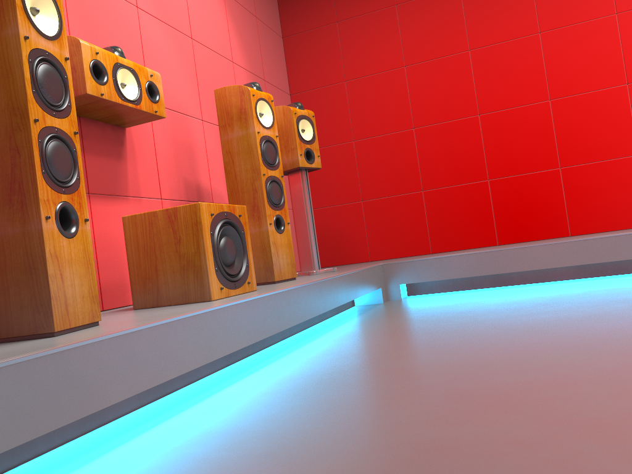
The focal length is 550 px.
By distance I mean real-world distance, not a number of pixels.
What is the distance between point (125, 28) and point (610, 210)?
10.9ft

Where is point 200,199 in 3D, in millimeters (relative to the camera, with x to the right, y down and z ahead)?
(-658, -213, 3127)

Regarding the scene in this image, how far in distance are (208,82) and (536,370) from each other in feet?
8.84

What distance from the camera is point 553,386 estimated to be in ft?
4.03

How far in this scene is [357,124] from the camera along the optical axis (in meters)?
4.48

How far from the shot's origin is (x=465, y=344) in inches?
72.6

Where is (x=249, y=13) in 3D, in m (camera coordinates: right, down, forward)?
(-0.50, -1.69, 4.13)

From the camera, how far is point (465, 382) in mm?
1359

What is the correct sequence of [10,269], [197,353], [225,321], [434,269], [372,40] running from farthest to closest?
1. [372,40]
2. [434,269]
3. [225,321]
4. [197,353]
5. [10,269]

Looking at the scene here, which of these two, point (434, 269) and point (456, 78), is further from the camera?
point (456, 78)

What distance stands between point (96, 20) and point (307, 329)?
1.76m

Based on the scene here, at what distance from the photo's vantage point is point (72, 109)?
1.56m

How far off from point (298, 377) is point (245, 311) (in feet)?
0.95

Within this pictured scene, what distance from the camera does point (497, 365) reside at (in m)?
1.50

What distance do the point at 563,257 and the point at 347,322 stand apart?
4.60ft

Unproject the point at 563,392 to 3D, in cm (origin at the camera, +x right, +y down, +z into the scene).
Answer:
(53, 33, 118)

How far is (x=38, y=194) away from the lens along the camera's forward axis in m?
1.37

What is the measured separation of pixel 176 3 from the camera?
317 cm

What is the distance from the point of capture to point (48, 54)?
1483mm

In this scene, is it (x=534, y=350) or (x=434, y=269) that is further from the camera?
(x=434, y=269)

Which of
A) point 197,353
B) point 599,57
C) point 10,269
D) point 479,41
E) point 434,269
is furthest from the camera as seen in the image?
point 479,41

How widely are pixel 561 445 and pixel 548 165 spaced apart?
3.45 meters

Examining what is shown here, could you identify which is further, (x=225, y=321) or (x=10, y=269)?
(x=225, y=321)
